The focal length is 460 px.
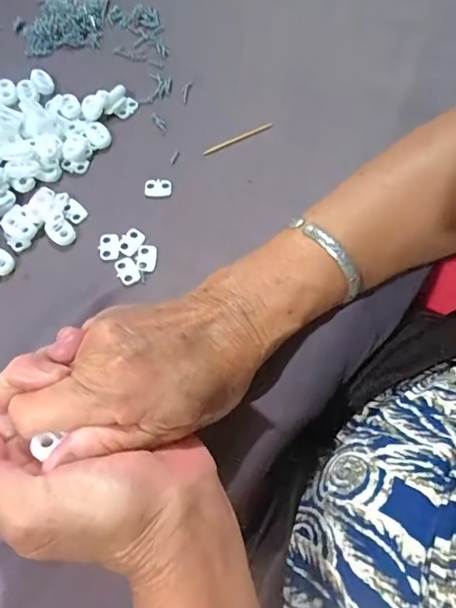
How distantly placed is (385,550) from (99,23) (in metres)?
0.419

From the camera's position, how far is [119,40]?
360mm

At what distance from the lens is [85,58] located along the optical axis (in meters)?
0.355

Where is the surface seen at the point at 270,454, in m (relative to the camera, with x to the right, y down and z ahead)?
(0.033, 0.118, 0.357)

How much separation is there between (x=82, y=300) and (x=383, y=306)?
7.96 inches

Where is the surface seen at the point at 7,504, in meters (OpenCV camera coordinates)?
(-0.082, 0.074, 0.169)

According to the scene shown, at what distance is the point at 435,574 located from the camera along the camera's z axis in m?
0.218

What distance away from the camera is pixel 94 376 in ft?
0.608

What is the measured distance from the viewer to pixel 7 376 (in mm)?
189

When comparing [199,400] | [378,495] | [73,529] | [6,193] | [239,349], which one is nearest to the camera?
[73,529]

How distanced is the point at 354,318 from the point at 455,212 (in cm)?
10.3

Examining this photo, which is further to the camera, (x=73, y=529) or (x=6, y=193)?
(x=6, y=193)

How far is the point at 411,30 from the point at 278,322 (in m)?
0.567

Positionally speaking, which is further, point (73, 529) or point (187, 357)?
point (187, 357)

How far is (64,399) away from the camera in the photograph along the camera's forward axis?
18.5 cm

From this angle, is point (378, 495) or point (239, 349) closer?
point (239, 349)

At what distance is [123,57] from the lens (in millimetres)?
354

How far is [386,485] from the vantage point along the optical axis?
25.4 cm

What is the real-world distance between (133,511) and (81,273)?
17.0 cm

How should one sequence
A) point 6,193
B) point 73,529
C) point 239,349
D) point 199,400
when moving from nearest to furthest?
1. point 73,529
2. point 199,400
3. point 239,349
4. point 6,193

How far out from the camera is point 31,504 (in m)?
0.167

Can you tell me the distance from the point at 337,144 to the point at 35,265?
0.758 meters

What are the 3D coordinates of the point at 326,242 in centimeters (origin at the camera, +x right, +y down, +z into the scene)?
(5.2, -3.2, 23.9)
